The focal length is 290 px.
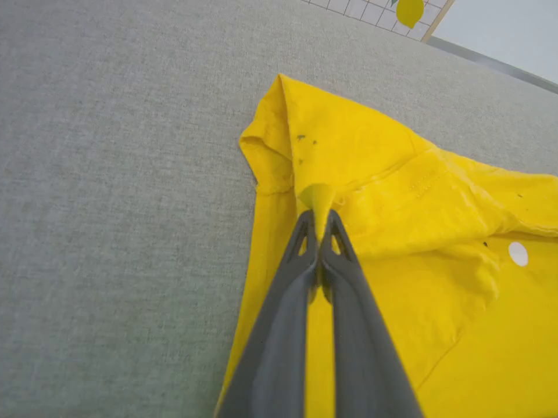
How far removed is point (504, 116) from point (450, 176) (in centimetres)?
18.8

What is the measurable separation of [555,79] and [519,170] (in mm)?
1333

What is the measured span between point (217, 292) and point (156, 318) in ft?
0.093

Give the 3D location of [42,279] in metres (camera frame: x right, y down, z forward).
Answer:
(-0.103, 0.031, 0.132)

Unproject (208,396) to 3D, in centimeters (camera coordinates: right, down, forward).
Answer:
(-3.0, 8.2, 12.7)

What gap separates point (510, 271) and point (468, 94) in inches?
7.69

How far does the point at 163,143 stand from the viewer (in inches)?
6.71

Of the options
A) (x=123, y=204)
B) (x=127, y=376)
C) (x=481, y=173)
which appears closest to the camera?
(x=127, y=376)

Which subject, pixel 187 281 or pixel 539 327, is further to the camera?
pixel 539 327

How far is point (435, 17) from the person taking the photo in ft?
2.331

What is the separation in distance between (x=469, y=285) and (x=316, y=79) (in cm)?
18.6

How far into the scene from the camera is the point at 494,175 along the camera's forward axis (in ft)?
0.651

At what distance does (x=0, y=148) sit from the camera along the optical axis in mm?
151

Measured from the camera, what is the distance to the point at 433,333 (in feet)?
0.485

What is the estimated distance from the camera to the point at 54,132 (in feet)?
0.527

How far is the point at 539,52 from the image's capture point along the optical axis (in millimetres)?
929

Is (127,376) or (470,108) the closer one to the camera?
(127,376)

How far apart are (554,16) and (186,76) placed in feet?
4.270

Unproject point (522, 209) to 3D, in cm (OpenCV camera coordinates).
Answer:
(18.5, 0.1, 19.3)

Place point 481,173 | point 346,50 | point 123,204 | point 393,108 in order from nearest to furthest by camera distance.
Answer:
point 123,204
point 481,173
point 393,108
point 346,50

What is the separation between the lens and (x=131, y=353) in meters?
0.127

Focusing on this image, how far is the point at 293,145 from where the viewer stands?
0.152 m
